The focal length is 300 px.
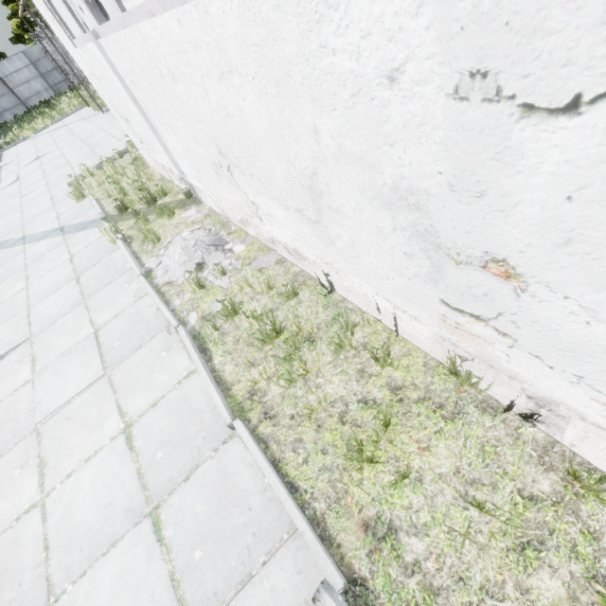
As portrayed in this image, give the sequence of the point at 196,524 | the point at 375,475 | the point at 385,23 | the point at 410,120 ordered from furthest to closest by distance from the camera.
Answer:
the point at 196,524, the point at 375,475, the point at 410,120, the point at 385,23

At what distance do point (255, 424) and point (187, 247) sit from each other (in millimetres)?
3182

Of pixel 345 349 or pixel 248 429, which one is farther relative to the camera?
pixel 345 349

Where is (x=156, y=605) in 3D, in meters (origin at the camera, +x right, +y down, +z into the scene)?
(-1.12, 2.31, 2.31)

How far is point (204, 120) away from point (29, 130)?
24.2 m

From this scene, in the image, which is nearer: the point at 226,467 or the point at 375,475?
the point at 375,475

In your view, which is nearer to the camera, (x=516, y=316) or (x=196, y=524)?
(x=516, y=316)

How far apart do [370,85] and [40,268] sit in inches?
317

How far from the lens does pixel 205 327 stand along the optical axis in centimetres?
373

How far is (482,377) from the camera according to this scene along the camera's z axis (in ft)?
7.57

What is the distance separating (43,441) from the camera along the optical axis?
3.63 m

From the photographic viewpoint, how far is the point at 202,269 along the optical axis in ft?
15.8

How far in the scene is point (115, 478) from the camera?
3.05 meters

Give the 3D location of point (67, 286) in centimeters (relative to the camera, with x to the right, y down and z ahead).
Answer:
(-451, -32, 580)

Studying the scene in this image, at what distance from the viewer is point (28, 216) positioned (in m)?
9.23

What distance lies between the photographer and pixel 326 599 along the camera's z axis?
6.35ft

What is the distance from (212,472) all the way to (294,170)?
279 cm

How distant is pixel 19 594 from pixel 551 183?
4794mm

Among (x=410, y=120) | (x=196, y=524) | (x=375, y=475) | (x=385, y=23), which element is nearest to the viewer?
(x=385, y=23)

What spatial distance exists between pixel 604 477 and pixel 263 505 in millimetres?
2371

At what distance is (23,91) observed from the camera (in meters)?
27.8

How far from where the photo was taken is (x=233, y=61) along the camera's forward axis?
215cm

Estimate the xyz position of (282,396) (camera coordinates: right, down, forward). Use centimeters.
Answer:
(-21, 94, 306)
